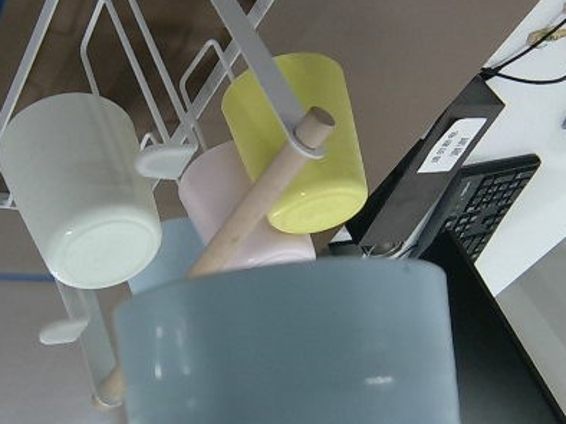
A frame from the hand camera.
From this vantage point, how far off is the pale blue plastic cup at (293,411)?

11.7 cm

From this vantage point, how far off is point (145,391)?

13.1 cm

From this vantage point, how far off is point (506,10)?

54.6 cm

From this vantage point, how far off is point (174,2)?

41.5 cm

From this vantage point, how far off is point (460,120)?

70.5 cm

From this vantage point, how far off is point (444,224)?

97.9 cm

